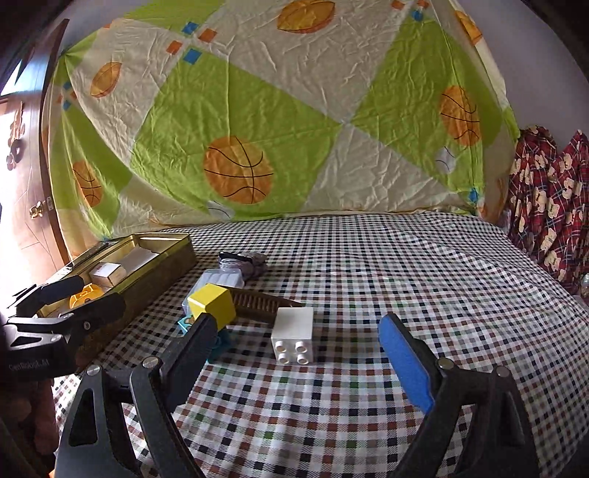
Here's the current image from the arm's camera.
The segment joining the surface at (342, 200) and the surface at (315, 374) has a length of 15.6 inches.
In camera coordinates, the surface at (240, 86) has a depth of 14.6 inches.
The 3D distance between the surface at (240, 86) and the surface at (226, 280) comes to 15.8 inches.
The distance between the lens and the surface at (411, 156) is 16.8 inches.
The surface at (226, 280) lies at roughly 10.3 inches from the camera.
